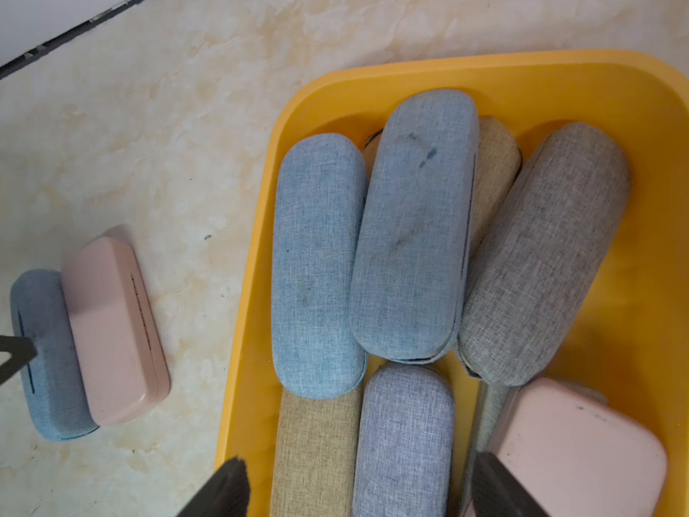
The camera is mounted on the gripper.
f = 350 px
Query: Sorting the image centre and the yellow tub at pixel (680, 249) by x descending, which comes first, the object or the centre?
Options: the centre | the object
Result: the object
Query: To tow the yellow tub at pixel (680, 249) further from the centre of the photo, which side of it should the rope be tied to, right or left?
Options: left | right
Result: right
